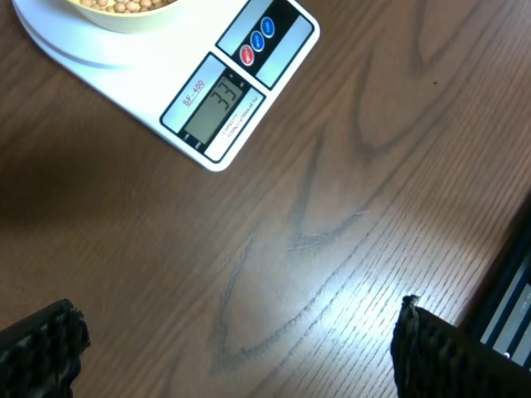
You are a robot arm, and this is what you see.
What movement along the gripper's own three axes takes its tips to the display at (226, 93)? The display at (226, 93) is 1.3 cm to the left, 2.4 cm up and 21.4 cm forward.
Project the fingertip-to-scale at (197, 75) vector onto the approach axis: how long is it? The scale at (197, 75): 21.4 cm.
How much lateral travel brings the tool tip in line with the scale at (197, 75)? About 3.4 cm to the left, I think.
